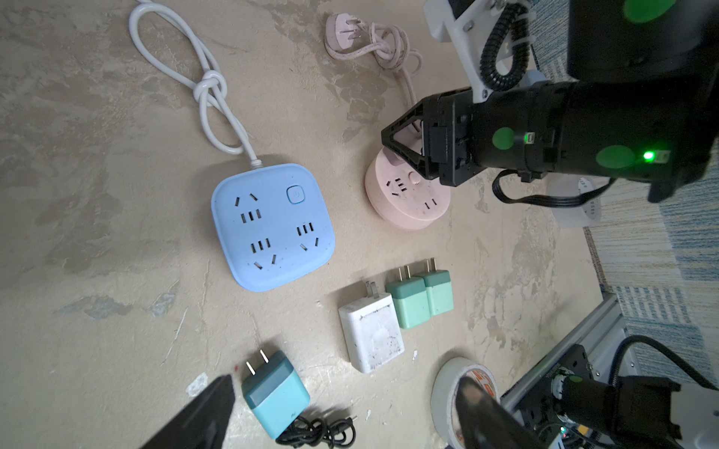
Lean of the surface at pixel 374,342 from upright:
90°
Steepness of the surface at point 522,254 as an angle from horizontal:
0°
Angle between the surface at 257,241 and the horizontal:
3°
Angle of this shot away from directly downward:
31°
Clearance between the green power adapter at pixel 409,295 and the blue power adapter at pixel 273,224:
0.085 m
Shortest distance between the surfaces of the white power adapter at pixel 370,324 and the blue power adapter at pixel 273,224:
0.047 m
